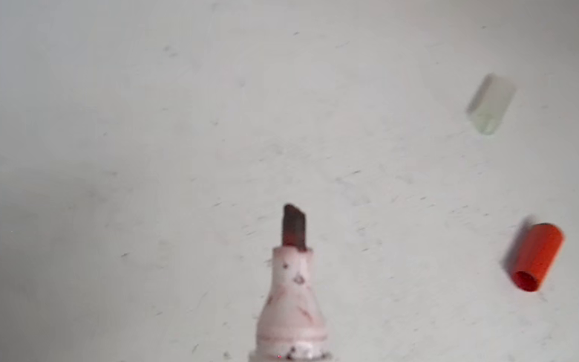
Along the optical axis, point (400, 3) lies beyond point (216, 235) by 4.0 in.
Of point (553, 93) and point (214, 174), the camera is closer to point (214, 174).
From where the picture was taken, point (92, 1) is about 8.5 in away.
